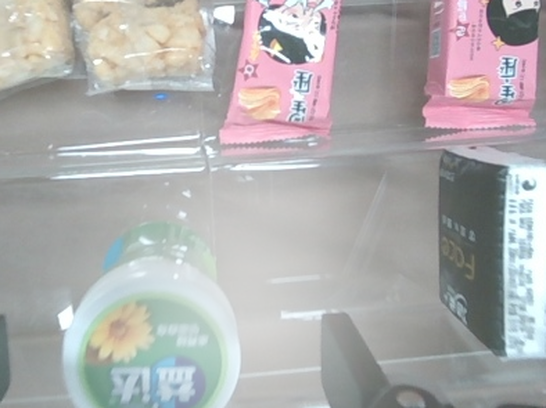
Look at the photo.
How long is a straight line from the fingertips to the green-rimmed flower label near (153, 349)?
0.6 in

